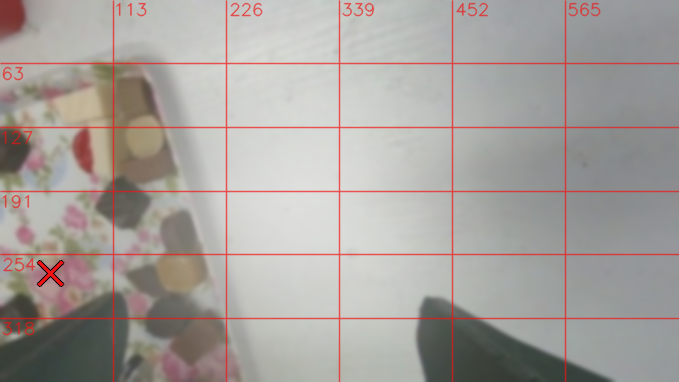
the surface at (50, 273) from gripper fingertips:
29.2 cm
